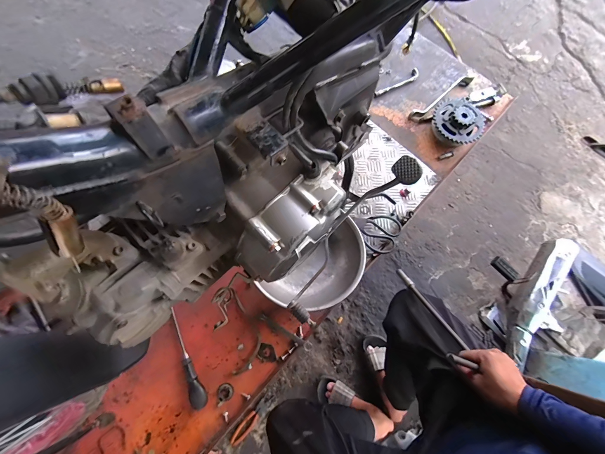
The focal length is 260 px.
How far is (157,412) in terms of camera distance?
0.554 meters

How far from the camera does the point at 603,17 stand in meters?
1.540

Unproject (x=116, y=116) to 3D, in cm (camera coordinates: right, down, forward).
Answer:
(-13.1, -7.8, 18.0)

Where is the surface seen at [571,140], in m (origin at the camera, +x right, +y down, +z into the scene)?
(1.352, -0.435, 1.286)

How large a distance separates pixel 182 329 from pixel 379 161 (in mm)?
664

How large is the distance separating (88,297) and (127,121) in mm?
187

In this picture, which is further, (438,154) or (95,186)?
(438,154)

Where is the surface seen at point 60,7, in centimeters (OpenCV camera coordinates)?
(-135.1, -122.8, 143.0)

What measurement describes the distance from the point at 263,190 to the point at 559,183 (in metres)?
1.573

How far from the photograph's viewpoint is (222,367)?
1.910 ft

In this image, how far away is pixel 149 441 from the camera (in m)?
0.539

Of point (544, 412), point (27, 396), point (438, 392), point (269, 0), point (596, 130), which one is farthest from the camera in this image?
point (596, 130)

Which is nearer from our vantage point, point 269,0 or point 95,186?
point 95,186

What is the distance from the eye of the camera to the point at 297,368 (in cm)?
96.2

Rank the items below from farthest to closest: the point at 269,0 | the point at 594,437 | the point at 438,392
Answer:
1. the point at 438,392
2. the point at 594,437
3. the point at 269,0

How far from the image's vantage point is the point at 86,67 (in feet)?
4.285

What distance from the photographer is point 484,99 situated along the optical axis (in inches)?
30.22

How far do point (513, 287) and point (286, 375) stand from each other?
3.103 ft

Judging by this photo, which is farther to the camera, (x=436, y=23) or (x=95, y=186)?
(x=436, y=23)

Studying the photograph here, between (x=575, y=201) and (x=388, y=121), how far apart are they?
1.110 meters

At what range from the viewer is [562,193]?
1.197 metres

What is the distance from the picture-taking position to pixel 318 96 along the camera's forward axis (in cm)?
29.2

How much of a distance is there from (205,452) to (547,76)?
7.053ft
